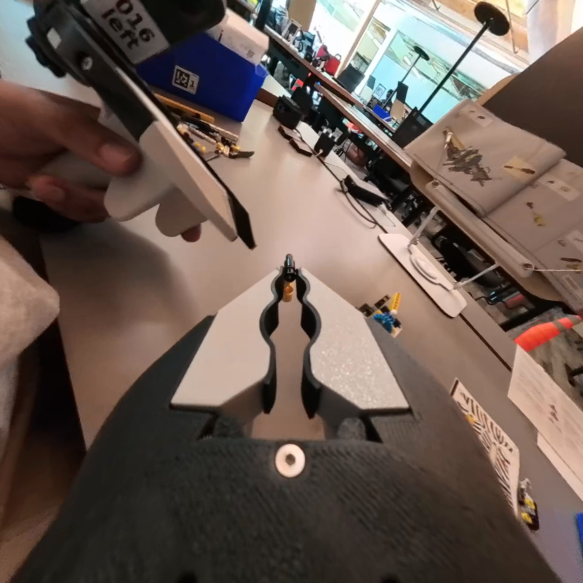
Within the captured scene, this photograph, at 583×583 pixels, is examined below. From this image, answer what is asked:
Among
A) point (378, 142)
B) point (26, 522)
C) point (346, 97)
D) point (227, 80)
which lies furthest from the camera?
point (346, 97)

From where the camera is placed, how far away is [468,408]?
1.021 ft

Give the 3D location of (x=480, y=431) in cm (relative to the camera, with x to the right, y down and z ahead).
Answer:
(22.9, 16.9, 29.5)

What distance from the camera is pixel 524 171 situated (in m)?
0.368

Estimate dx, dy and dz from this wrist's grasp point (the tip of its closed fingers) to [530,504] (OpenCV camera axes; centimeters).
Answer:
(24.6, 23.3, 9.8)

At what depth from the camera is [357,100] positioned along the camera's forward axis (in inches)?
93.87

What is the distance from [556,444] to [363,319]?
51.6cm

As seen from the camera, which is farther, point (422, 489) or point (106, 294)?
point (106, 294)

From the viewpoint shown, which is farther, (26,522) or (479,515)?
(26,522)

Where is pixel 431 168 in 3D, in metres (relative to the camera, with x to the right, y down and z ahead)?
(0.245, -0.215, 0.429)

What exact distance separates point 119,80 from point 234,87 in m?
0.458

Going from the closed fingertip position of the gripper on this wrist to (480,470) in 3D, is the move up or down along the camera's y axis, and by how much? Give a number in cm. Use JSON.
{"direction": "down", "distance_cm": 5.2}

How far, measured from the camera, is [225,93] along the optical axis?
469 mm

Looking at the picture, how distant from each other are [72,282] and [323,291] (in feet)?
0.560

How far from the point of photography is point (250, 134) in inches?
20.46

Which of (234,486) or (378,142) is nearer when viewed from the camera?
(234,486)

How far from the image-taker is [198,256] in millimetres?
236

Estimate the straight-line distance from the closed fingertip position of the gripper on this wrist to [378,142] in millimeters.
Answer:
1985

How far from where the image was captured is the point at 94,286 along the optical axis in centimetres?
17.0

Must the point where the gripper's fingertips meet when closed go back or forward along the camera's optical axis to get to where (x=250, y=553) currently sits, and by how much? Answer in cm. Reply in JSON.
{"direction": "back", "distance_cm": 11.4}

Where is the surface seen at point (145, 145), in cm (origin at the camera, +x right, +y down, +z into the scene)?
(-7.1, -7.1, 11.9)

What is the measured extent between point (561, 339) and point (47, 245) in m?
6.411

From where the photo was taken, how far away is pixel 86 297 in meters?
0.164

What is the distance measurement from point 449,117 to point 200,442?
592 millimetres

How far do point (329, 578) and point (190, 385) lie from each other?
0.050 m

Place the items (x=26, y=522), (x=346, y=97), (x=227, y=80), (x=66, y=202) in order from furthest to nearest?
1. (x=346, y=97)
2. (x=227, y=80)
3. (x=66, y=202)
4. (x=26, y=522)

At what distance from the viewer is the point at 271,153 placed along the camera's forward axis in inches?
20.33
